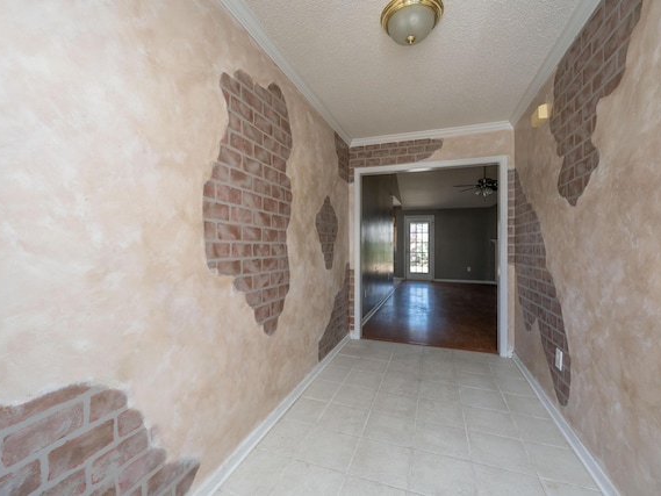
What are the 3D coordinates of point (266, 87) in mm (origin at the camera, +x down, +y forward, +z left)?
(-988, 1711, 395)

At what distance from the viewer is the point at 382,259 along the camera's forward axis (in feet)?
18.0

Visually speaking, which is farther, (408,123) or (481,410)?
(408,123)

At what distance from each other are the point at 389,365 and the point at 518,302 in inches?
52.7

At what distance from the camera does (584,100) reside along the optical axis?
5.00 feet

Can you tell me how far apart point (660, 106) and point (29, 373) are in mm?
2147

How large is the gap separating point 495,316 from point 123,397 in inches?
193

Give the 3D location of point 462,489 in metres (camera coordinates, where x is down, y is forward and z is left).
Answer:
(1.14, 1.34, -0.63)

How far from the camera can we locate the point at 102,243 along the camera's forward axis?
86cm

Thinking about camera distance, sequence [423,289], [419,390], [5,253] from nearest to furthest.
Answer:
[5,253] → [419,390] → [423,289]

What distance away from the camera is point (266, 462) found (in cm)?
147

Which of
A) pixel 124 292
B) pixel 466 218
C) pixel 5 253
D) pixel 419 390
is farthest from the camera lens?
pixel 466 218

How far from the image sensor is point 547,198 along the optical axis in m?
2.00

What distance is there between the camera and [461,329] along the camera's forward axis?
3801 mm

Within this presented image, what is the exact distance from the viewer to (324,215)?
2.61m

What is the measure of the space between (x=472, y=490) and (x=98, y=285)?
180 cm

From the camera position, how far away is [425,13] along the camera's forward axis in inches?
55.8

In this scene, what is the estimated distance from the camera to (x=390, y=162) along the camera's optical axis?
320cm

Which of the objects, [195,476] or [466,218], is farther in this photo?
[466,218]

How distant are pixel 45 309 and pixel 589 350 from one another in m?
2.24

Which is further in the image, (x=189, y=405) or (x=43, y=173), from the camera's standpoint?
(x=189, y=405)

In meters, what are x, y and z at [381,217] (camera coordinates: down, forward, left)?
(-0.56, 5.20, -0.94)

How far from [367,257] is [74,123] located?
145 inches
